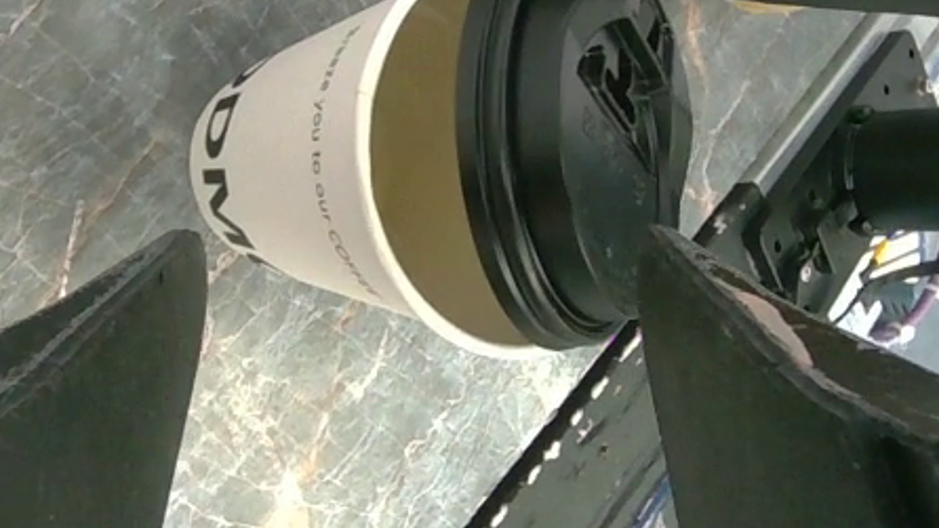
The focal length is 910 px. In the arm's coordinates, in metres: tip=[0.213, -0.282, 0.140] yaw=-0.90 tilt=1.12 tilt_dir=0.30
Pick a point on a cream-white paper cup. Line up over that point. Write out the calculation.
Cream-white paper cup: at (325, 133)
Spot straight below the gripper: (138, 247)
Gap right in the picture ≈ 0.002 m
Gap up in the picture ≈ 0.022 m
Picture right, in the arm's axes = (cos(yaw), sin(yaw)) = (cos(-0.90), sin(-0.90)) = (0.622, -0.783)
Picture up, in the arm's axes = (-sin(yaw), cos(yaw)) = (0.783, 0.622)
Move = gap right * picture right + gap up * picture up = 0.002 * (0.622, -0.783) + 0.022 * (0.783, 0.622) = (0.018, 0.012) m
New position = tip + move = (0.213, -0.282) + (0.018, 0.012) = (0.231, -0.270) m
Distance to move = sqrt(0.018^2 + 0.012^2) = 0.022 m
Lined up before moving (within 0.02 m)? 0.022 >= 0.02, so no
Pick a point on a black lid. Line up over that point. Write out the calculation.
Black lid: at (573, 80)
Spot straight below the gripper: (138, 247)
Gap right in the picture ≈ 0.039 m
Gap up in the picture ≈ 0.032 m
Picture right, in the arm's axes = (cos(yaw), sin(yaw)) = (cos(-0.90), sin(-0.90)) = (0.622, -0.783)
Picture up, in the arm's axes = (-sin(yaw), cos(yaw)) = (0.783, 0.622)
Move = gap right * picture right + gap up * picture up = 0.039 * (0.622, -0.783) + 0.032 * (0.783, 0.622) = (0.049, -0.011) m
New position = tip + move = (0.213, -0.282) + (0.049, -0.011) = (0.262, -0.293) m
Distance to move = sqrt(0.049^2 + (-0.011)^2) = 0.050 m
Lined up before moving (within 0.02 m)? 0.050 >= 0.02, so no
